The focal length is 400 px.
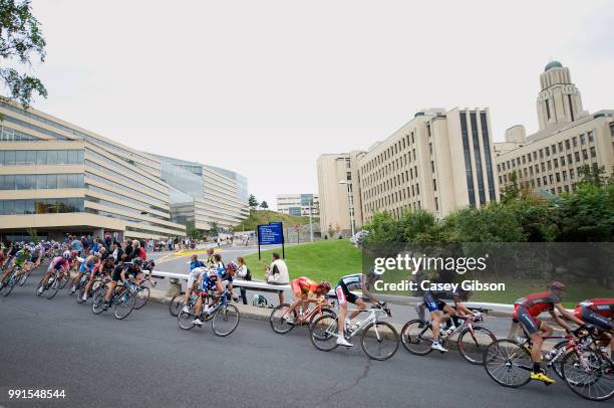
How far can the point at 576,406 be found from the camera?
20.1 ft

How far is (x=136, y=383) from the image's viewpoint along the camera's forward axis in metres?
6.64

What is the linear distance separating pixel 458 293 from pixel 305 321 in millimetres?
3774

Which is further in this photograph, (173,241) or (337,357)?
(173,241)

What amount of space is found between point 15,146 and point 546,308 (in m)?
75.3

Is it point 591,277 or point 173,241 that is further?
point 173,241

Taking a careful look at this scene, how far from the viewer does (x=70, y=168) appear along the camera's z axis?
213 feet

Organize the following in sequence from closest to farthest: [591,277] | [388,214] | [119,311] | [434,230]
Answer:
[119,311] < [591,277] < [434,230] < [388,214]

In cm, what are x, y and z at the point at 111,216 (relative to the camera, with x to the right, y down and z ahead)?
(-3766, 242, 7788)

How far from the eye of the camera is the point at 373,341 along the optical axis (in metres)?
8.56

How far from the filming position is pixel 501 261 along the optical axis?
1104 inches

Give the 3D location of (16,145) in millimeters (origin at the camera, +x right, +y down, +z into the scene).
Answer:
(-45277, -9149, 62906)

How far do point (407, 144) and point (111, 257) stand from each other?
72341mm

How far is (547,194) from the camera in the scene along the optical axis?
42250 millimetres

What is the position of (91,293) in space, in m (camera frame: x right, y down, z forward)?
(-7.78, 3.25, 14.59)

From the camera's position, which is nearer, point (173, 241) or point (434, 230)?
point (434, 230)

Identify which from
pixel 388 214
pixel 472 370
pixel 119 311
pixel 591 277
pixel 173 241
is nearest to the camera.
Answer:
pixel 472 370

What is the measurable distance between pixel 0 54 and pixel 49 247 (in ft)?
51.3

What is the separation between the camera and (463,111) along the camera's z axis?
71.6m

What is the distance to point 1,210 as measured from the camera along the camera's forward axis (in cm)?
6106

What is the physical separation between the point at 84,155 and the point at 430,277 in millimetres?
70109

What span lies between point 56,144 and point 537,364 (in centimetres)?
7395

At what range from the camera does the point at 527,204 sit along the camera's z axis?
3117 cm
